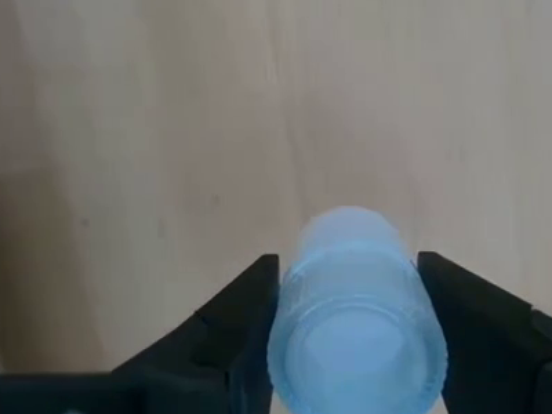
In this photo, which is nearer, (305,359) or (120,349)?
(305,359)

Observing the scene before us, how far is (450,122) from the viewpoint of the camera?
18.2cm

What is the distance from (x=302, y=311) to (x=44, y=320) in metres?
0.17

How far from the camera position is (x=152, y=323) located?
0.650 ft

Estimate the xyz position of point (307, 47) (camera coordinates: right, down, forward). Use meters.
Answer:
(0.013, -0.064, 0.178)

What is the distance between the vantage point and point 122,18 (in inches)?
6.98

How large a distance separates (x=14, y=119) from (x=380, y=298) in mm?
173

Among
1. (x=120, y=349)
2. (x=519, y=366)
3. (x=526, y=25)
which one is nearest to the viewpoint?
(x=519, y=366)

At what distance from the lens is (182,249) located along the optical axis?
19.2 centimetres

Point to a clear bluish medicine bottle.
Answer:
[355, 331]

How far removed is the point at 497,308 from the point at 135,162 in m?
0.15

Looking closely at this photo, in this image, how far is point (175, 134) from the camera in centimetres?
18.4

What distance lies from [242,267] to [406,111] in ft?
0.31

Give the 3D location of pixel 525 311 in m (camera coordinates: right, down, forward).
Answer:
(0.042, 0.017, 0.072)

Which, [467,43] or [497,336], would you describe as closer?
[497,336]

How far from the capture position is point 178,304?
0.20 m

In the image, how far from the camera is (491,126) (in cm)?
18.2

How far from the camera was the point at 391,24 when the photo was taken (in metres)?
0.18
